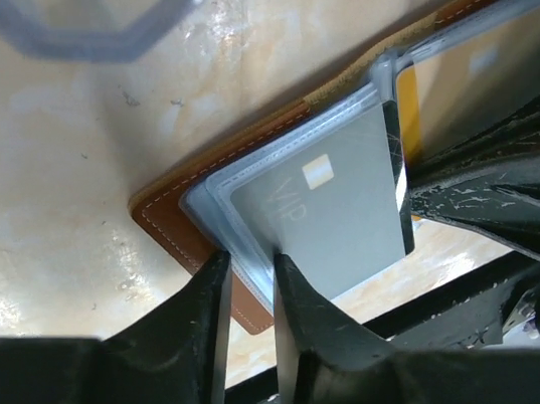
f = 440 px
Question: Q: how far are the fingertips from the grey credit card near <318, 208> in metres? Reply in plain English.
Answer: 0.031 m away.

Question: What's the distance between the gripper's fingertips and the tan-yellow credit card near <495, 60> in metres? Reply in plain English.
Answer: About 0.100 m from the tan-yellow credit card near <495, 60>.

